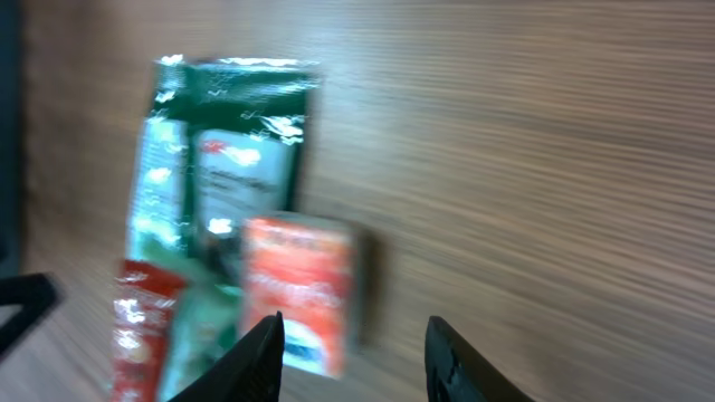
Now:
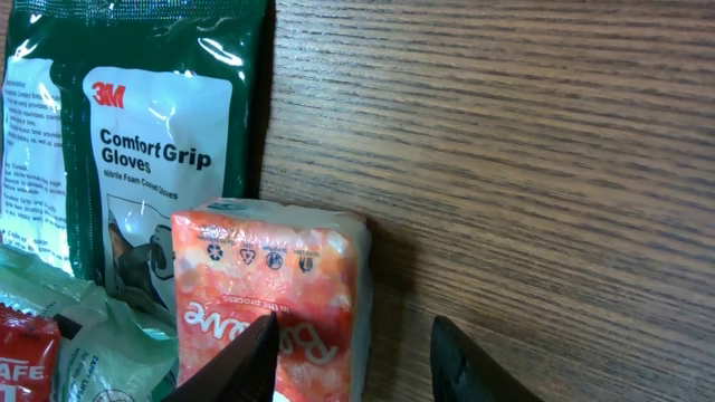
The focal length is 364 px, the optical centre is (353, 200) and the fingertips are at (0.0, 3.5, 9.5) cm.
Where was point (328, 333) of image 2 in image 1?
[336, 289]
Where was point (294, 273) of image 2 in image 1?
[317, 253]
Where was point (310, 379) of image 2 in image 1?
[323, 315]
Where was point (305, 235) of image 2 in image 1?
[324, 232]
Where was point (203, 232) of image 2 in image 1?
[266, 229]
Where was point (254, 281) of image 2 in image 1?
[294, 257]
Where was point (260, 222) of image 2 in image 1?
[299, 224]
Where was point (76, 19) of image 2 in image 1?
[194, 100]
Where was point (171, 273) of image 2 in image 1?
[245, 251]
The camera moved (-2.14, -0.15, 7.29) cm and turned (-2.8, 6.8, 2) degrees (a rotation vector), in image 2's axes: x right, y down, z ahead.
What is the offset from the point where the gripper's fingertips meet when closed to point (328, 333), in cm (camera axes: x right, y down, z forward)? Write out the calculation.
Match in image 1: (336, 289)
Lens distortion: small
With the camera's turn undone = (336, 289) rotated by (2.8, -6.8, -2) degrees = (296, 273)
Shift in y = 273 - 333 = -60 px
Pixels from centre = 273 - 200 = 73 px
Depth = (focal length * move down - pixels from centre * move ahead) / shift = (364 * (-0.15) - 73 * 7.29) / (-60) = (-54.6 - 532.17) / (-60) = -586.77 / (-60) = 9.8 cm
Right of the camera = (x - centre x) * depth / focal length = (328 - 353) * 9.8 / 364 = -0.7 cm
Down from the camera = (y - centre y) * depth / focal length = (333 - 200) * 9.8 / 364 = 3.6 cm
Offset = (right, down, depth) - fingertips = (-0.7, 3.6, 9.8) - (0.0, 3.5, 9.5) = (-0.7, 0.1, 0.3) cm
Would the fingertips close on that exact spot? yes
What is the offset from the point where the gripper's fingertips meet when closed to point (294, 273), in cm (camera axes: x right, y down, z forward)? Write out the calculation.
Match in image 1: (317, 253)
Lens distortion: small
With the camera's turn undone = (317, 253) rotated by (2.8, -6.8, -2) degrees = (275, 238)
Shift in y = 238 - 273 = -35 px
Pixels from centre = 238 - 200 = 38 px
Depth = (focal length * move down - pixels from centre * move ahead) / shift = (364 * (-0.15) - 38 * 7.29) / (-35) = (-54.6 - 277.02) / (-35) = -331.62 / (-35) = 9.5 cm
Right of the camera = (x - centre x) * depth / focal length = (294 - 353) * 9.5 / 364 = -1.5 cm
Down from the camera = (y - centre y) * depth / focal length = (273 - 200) * 9.5 / 364 = 1.9 cm
Offset = (right, down, depth) - fingertips = (-1.5, 1.9, 9.5) - (0.0, 3.5, 9.5) = (-1.5, -1.6, 0.0) cm
Would the fingertips close on that exact spot? maybe
